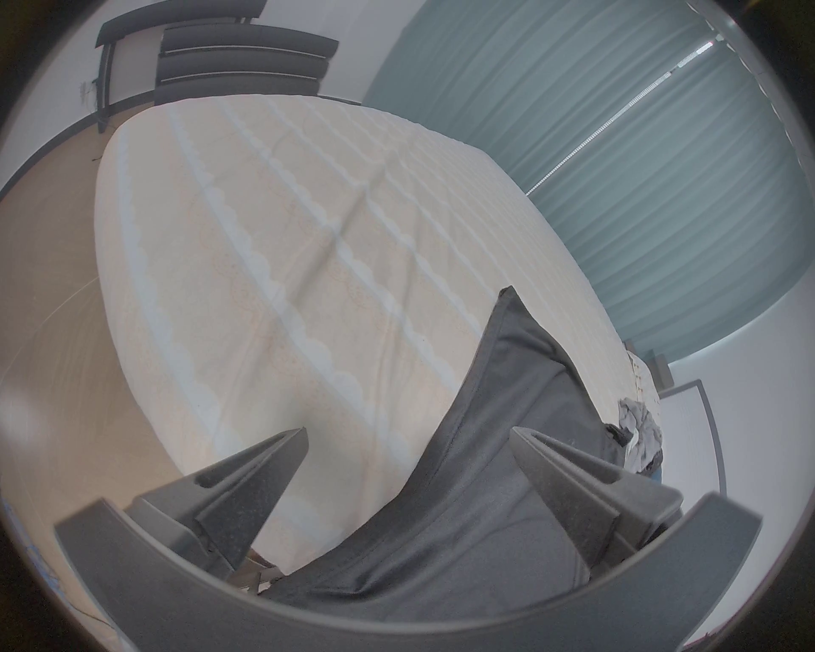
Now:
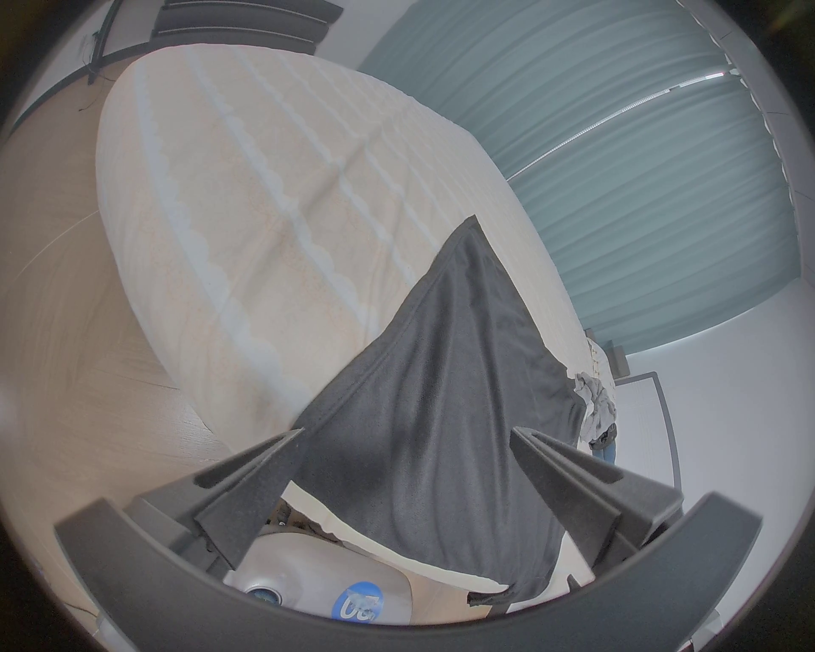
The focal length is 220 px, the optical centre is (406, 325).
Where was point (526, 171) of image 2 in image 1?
[545, 182]
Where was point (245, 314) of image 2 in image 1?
[239, 436]
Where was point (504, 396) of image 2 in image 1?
hidden
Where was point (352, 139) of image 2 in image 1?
[350, 189]
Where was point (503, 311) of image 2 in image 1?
[537, 361]
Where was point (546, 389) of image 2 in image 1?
[588, 434]
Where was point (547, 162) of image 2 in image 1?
[565, 170]
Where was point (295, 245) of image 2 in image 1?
[286, 344]
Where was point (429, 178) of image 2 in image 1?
[444, 217]
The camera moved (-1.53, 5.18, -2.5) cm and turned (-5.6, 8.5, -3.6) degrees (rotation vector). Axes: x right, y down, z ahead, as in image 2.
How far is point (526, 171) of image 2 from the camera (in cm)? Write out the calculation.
In image 1: (545, 182)
Lens distortion: too large to triangulate
Depth by eye ~ 117.0 cm
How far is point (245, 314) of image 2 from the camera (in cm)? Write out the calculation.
In image 1: (239, 436)
Lens distortion: too large to triangulate
Depth by eye ~ 11.0 cm
